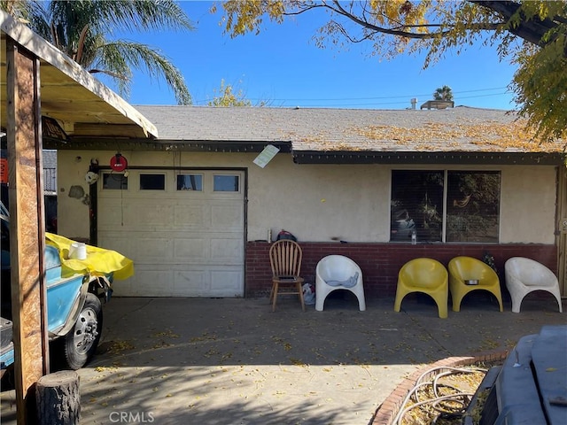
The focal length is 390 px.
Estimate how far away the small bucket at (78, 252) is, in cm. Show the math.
Edges: (68, 253), (86, 253)
Actual span ~ 20.0 cm
Span in the image = 86 - 68 = 18 px
Depth = focal length * actual span / span in the image = 390 * 20.0 / 18 = 433.3 cm
